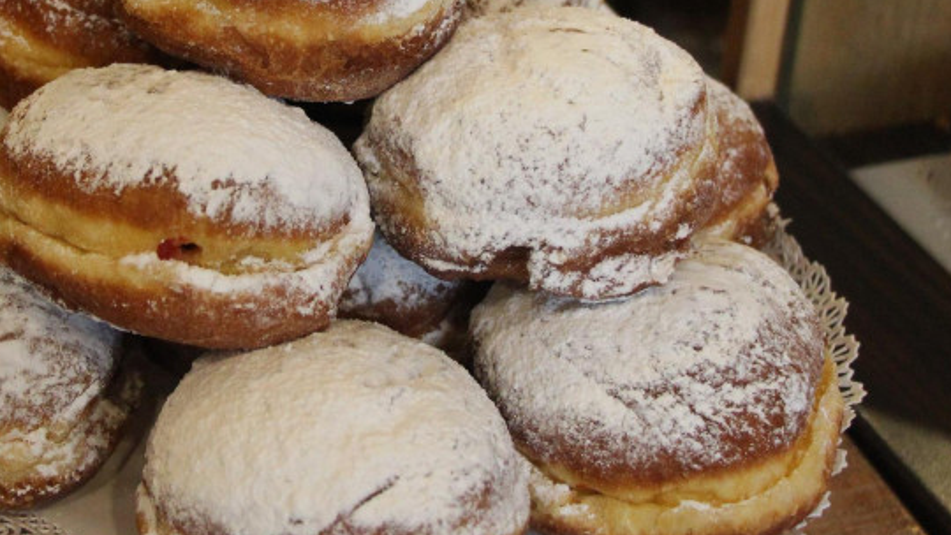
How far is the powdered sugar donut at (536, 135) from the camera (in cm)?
34.4
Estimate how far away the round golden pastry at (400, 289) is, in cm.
37.8
